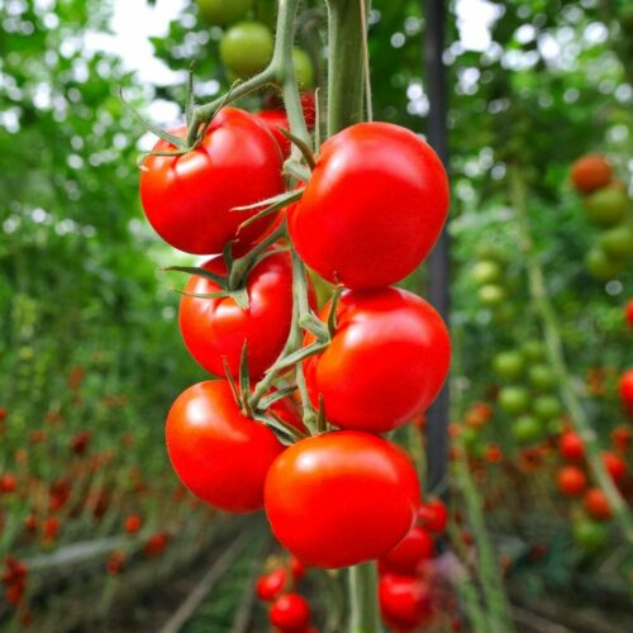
Along the camera's viewing axis, the spot at pixel <332, 372> is 56 cm out.
Going straight from the spot at pixel <332, 372> to the cluster of green tomato at pixel <528, 391> covers 129 cm.
In this image, the depth of the spot at pixel <34, 176> is roughly 155 cm.
The estimated depth of the cluster of green tomato at pixel <528, 391> from the camera is 180 cm.
The camera is separated from the spot at pixel <631, 38> by 134 cm.
The z-distance from the camera to the spot at pixel <244, 44> is 80 cm.
